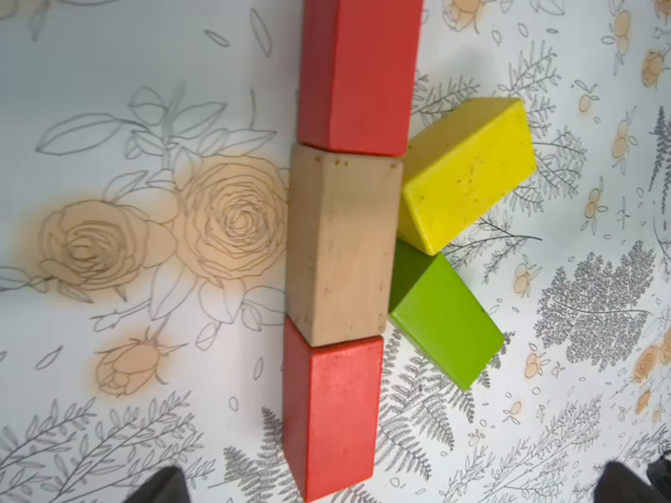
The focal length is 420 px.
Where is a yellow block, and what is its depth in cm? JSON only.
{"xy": [467, 170], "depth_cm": 15.1}
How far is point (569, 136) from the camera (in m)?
0.218
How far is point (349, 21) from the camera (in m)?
0.117
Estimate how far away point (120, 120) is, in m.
0.120
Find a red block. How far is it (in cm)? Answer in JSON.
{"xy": [361, 32], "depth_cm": 11.9}
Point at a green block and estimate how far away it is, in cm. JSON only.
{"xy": [442, 319], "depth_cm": 16.5}
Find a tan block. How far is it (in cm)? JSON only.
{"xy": [340, 245], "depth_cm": 13.3}
